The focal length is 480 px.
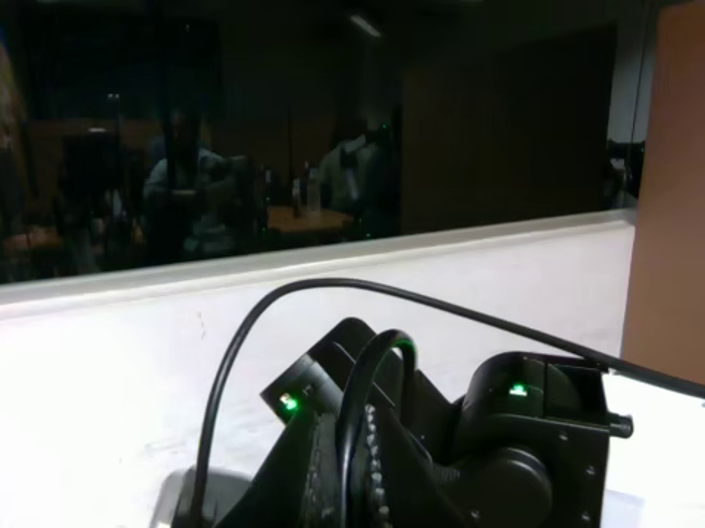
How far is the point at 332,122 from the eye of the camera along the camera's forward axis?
1360 millimetres

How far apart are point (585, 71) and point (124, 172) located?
3.673 feet

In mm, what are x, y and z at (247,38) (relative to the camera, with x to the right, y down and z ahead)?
(-273, -584, 1228)

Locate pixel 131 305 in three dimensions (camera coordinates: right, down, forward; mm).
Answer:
(-269, 51, 574)

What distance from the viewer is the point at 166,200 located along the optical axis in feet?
3.915

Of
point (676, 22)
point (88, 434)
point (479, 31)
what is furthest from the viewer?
point (479, 31)

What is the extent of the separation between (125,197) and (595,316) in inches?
43.66

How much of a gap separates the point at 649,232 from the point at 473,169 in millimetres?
496

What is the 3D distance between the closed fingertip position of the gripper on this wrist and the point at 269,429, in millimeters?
650

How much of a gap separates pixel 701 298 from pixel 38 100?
56.04 inches

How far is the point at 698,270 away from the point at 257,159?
1.031m

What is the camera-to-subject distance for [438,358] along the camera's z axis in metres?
0.828

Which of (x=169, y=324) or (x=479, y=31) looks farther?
(x=479, y=31)

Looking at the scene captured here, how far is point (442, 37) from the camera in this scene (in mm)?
1307

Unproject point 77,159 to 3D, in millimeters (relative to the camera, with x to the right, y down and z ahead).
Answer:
(-634, -242, 1083)

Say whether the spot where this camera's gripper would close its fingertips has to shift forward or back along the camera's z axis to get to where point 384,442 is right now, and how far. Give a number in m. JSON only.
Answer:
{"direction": "back", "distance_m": 0.019}

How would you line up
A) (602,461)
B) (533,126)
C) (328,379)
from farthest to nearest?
(533,126), (328,379), (602,461)

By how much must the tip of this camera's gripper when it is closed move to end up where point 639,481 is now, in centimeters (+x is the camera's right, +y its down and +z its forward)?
(12.0, 5.6, 10.0)

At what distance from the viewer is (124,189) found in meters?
1.142

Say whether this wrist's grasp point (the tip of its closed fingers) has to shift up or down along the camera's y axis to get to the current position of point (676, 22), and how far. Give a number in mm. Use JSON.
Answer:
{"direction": "up", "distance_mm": 483}

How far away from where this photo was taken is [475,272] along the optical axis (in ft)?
2.710

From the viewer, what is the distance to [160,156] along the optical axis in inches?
46.27

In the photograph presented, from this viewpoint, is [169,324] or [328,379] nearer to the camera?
[328,379]

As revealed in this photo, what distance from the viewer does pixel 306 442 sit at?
7.6 centimetres

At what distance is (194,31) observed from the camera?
117.2cm

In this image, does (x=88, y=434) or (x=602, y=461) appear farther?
(x=88, y=434)

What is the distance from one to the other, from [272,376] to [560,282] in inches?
23.34
